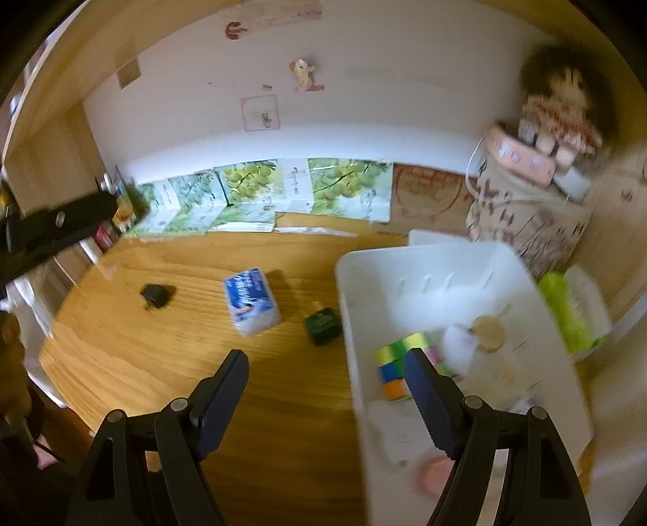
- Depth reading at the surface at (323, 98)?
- 32cm
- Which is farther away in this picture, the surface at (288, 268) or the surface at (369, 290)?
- The surface at (288, 268)
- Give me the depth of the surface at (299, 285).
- 37cm
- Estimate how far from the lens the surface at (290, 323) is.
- 33cm
